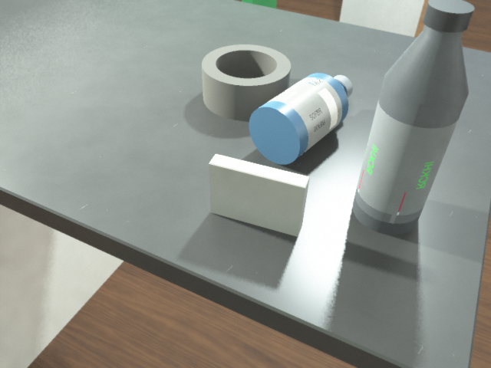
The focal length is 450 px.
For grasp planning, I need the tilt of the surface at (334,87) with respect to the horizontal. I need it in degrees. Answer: 31
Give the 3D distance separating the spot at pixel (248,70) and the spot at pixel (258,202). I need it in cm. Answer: 26.8
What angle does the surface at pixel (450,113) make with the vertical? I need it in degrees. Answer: 0
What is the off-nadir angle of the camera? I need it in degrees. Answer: 49
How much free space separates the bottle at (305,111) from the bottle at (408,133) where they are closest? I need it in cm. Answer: 6.5
